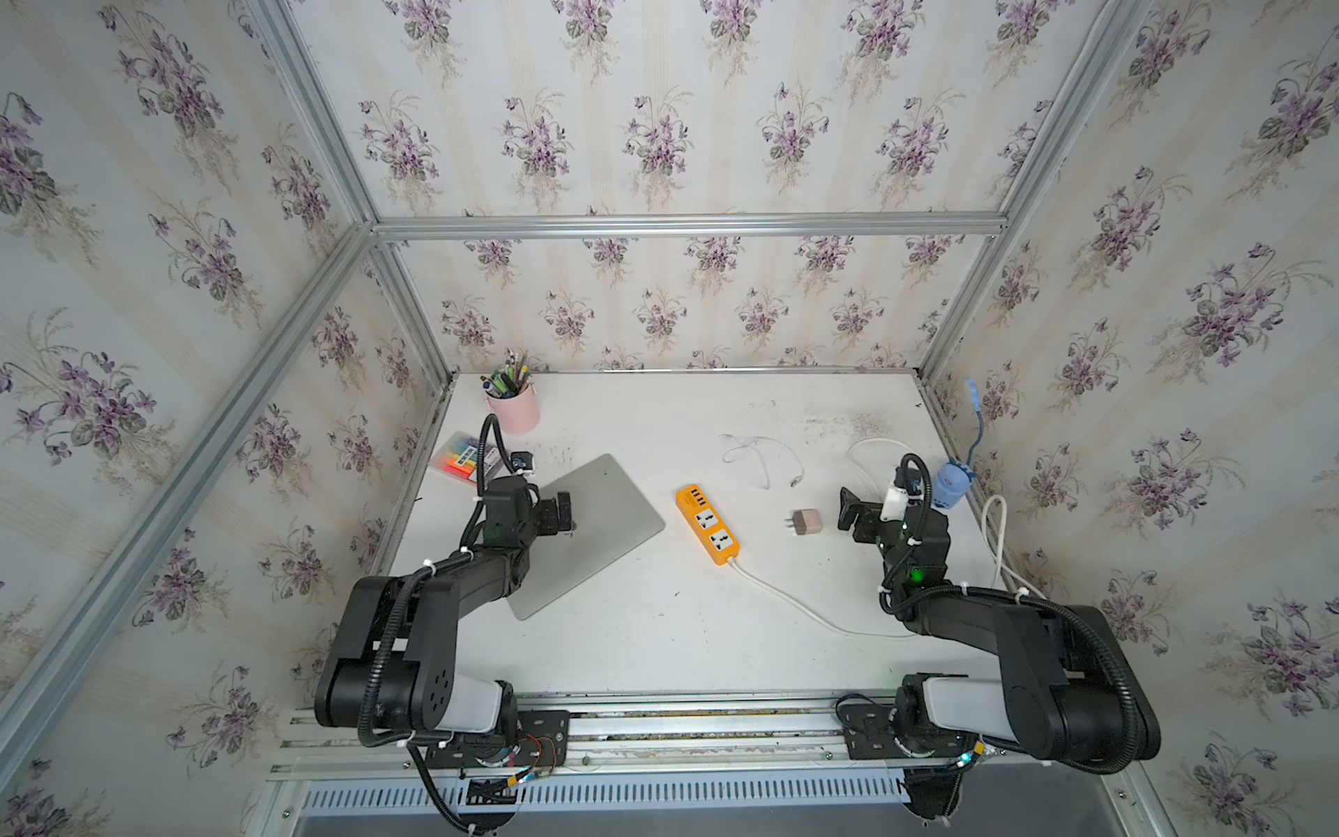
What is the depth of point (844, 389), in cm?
121.7
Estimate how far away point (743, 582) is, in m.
0.894
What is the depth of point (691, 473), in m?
1.034
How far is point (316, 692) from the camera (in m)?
0.424
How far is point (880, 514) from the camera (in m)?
0.805
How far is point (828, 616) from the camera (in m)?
0.848
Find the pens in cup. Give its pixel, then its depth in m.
(515, 377), 1.049 m
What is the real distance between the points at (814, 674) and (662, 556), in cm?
31.3
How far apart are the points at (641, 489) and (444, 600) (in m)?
0.562
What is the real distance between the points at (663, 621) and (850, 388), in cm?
69.6
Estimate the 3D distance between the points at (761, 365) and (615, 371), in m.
0.359
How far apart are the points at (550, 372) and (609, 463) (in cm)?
32.9
